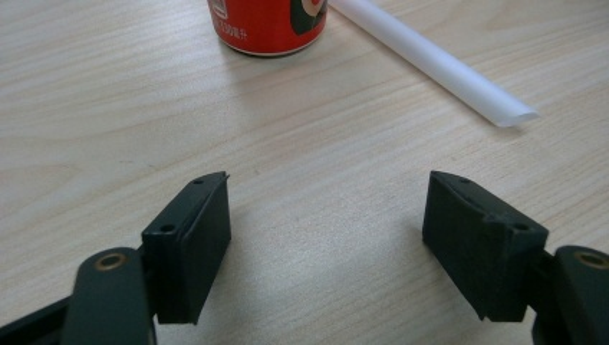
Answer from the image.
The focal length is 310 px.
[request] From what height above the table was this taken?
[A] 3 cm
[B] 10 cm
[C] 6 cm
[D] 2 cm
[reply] B
